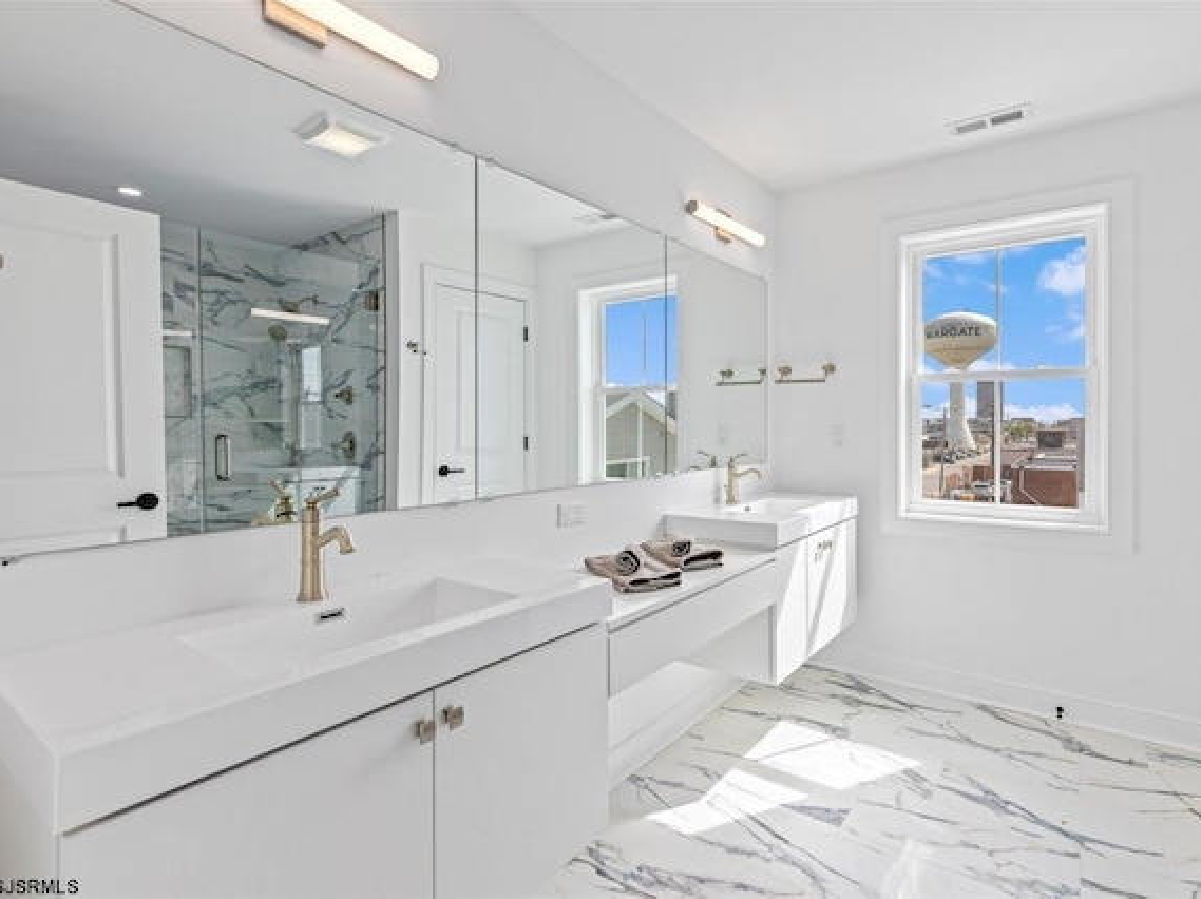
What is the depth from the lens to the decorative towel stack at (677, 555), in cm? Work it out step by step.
Edges: (643, 542), (721, 564)
Actual span across the line of sight ≈ 27.8 cm
Apparent span = √((721 - 643)² + (564 - 542)²) = 81 px
Focal length ≈ 670 px
Distance = focal length × actual span / apparent span = 670 × 27.8 / 81 = 230.0 cm
